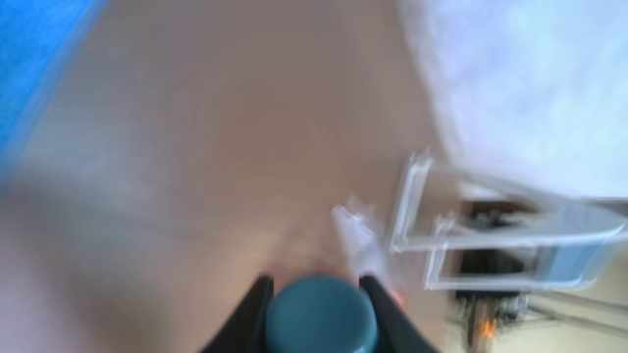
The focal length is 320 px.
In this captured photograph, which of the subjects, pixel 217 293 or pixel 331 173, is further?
pixel 331 173

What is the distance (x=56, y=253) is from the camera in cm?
14.2

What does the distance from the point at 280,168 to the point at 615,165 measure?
883 millimetres

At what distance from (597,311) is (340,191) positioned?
3.534 meters

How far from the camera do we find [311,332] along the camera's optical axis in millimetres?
64

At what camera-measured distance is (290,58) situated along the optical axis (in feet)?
0.874

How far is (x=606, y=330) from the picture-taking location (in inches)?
103.21

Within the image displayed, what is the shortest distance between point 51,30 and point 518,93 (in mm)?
682

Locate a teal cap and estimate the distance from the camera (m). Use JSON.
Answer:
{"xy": [322, 314], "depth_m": 0.067}

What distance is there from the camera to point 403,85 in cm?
50.2

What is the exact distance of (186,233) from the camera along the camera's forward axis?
19.8 centimetres

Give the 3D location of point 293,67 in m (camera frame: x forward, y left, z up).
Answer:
(0.271, 0.011, 0.094)

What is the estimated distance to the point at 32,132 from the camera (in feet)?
0.430

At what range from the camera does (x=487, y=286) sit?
0.651 meters

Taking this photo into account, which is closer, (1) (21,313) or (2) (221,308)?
(1) (21,313)

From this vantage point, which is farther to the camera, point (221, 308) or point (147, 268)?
point (221, 308)

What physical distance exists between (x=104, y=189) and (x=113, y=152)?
1.9 centimetres

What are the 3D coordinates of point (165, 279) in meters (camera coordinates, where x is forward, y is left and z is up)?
(0.189, 0.085, -0.061)
